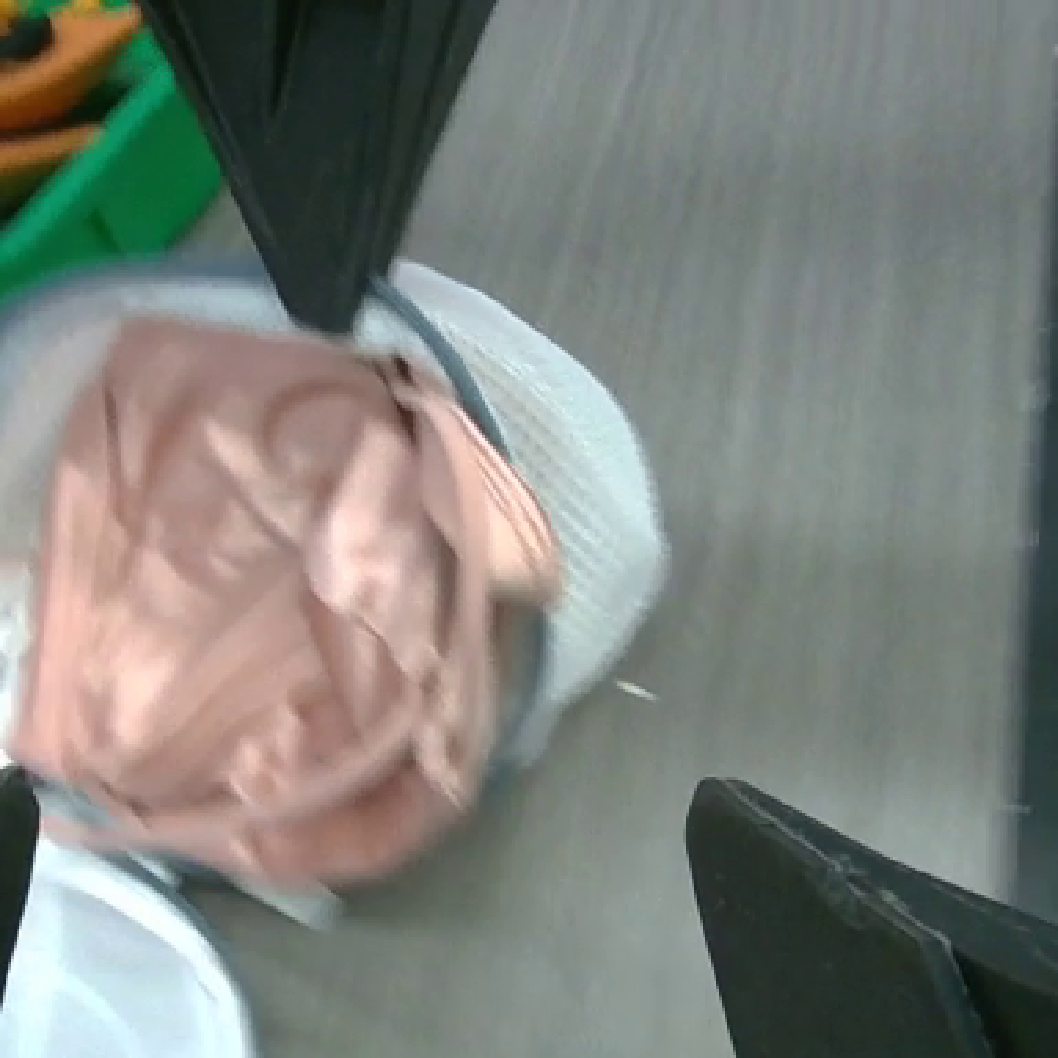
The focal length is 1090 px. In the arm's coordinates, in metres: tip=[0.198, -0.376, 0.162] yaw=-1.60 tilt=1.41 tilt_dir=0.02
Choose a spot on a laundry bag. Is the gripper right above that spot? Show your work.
Laundry bag: pixel (541, 411)
Spot straight below the gripper: (540, 1016)
Offset right in the image ≈ 0.021 m
Offset up in the image ≈ 0.124 m
Image right, in the arm's axes = (cos(yaw), sin(yaw)) = (cos(-1.60), sin(-1.60)) = (-0.029, -1.000)
Image up, in the arm's axes = (-sin(yaw), cos(yaw)) = (1.000, -0.029)
Move = offset right × image right + offset up × image up = 0.021 × (-0.029, -1.000) + 0.124 × (1.000, -0.029) = (0.123, -0.025) m
Target = tip + move = (0.198, -0.376) + (0.123, -0.025) = (0.321, -0.401) m
Length of the move = √(0.123² + (-0.025)²) = 0.126 m
Lined up (within 0.02 m)? 0.126 ≥ 0.02, so no
